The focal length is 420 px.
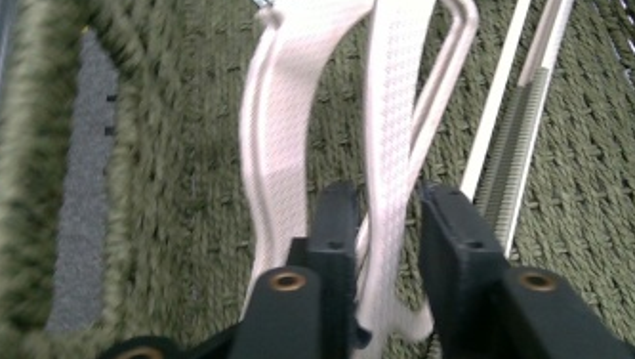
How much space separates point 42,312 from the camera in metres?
0.078

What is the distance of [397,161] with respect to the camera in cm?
9.5

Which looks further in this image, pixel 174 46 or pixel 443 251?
pixel 174 46

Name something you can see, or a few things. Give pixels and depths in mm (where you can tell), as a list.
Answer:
- ribbed bar [515, 146]: 211 mm
- white clothes hanger [389, 155]

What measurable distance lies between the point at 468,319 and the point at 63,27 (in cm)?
10.5

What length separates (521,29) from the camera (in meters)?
0.239

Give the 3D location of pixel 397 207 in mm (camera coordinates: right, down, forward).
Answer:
(19, 7, 98)

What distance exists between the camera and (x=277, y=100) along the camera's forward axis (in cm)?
10.7

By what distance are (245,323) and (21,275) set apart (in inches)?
1.65

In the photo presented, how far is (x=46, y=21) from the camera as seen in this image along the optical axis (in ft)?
0.293

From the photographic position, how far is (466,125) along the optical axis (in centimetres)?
21.5

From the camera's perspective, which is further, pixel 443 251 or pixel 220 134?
pixel 220 134

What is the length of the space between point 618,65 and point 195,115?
24.2 centimetres

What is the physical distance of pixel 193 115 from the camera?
0.216 metres

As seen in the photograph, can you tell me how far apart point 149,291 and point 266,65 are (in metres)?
0.084

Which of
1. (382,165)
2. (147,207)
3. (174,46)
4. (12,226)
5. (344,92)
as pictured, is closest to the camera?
(12,226)

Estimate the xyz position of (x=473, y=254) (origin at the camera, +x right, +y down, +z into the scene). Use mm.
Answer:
(29, 14, 74)

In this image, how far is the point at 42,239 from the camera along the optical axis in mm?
80
